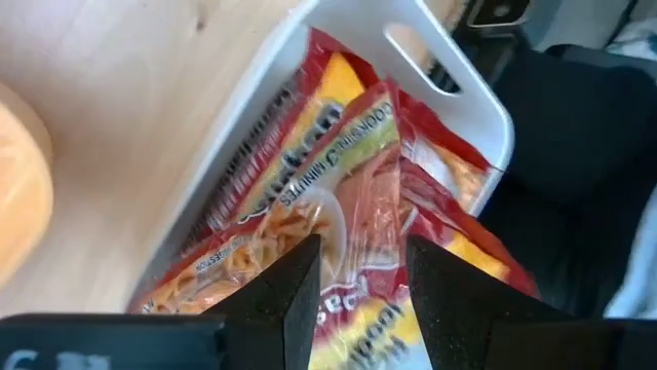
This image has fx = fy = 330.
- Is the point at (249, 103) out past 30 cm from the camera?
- nope
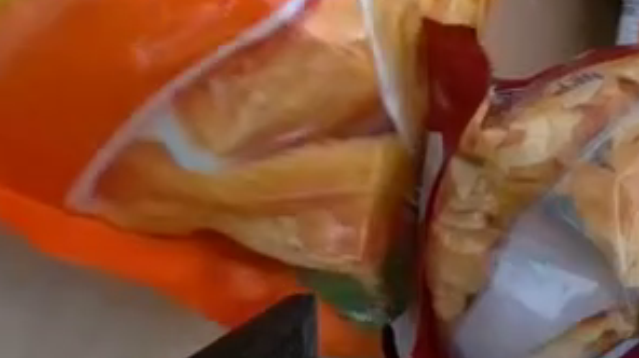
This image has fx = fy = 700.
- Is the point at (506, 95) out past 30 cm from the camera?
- nope
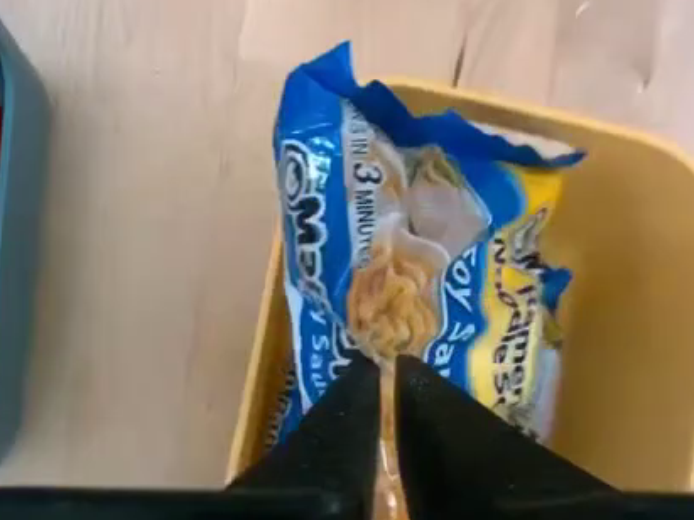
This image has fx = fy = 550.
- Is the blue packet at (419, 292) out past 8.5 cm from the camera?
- yep
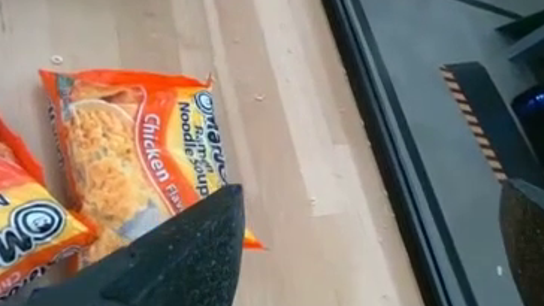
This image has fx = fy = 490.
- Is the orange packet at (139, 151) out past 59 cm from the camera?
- nope
